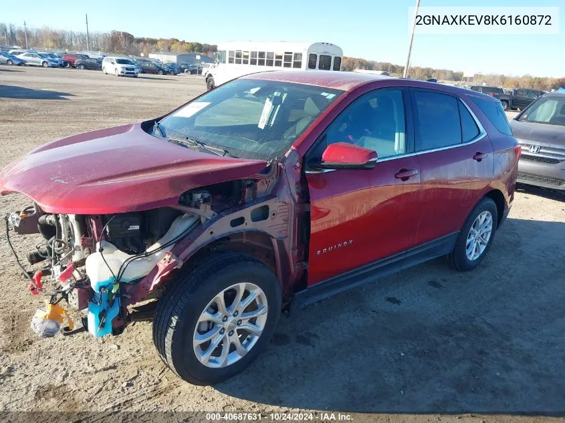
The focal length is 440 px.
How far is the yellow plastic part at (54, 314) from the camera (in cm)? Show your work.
Endpoints: (35, 312), (74, 326)
Real size ≈ 22.6 cm
Size in pixels = √((74 - 35)² + (326 - 312)²) = 41 px
Distance from the camera = focal length × real size / size in pixels = 440 × 22.6 / 41 = 242.5 cm
